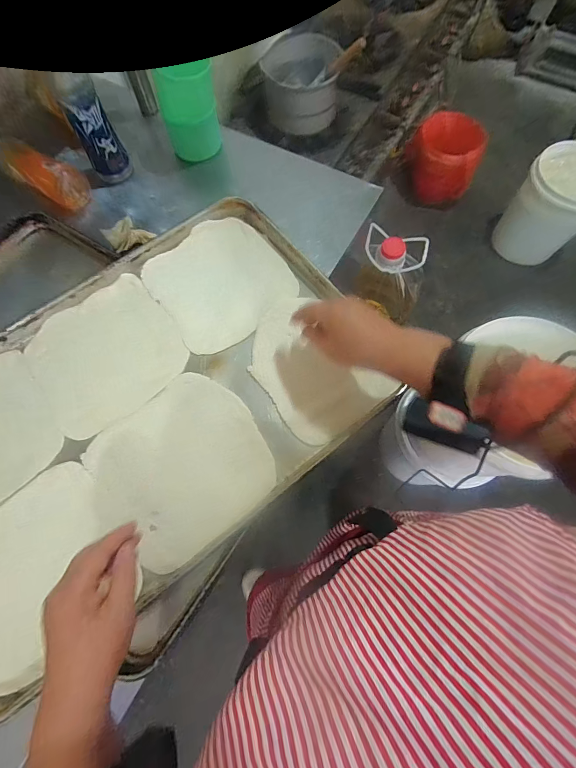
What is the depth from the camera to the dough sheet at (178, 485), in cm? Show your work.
Edges: (102, 527), (250, 413)
Physical size across the view ≈ 23.6 cm
Size in the image = √((250 − 102)² + (527 − 413)²) = 187 px
Focal length ≈ 350 px
Distance = focal length × physical size / size in the image = 350 × 23.6 / 187 = 44.2 cm
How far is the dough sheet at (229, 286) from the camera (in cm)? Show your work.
Edges: (173, 320), (273, 247)
Physical size across the view ≈ 18.4 cm
Size in the image = √((273 − 173)² + (320 − 247)²) = 124 px
Distance = focal length × physical size / size in the image = 350 × 18.4 / 124 = 51.9 cm
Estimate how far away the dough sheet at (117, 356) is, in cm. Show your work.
Edges: (47, 392), (172, 319)
Physical size across the view ≈ 20.3 cm
Size in the image = √((172 − 47)² + (392 − 319)²) = 145 px
Distance = focal length × physical size / size in the image = 350 × 20.3 / 145 = 49.0 cm
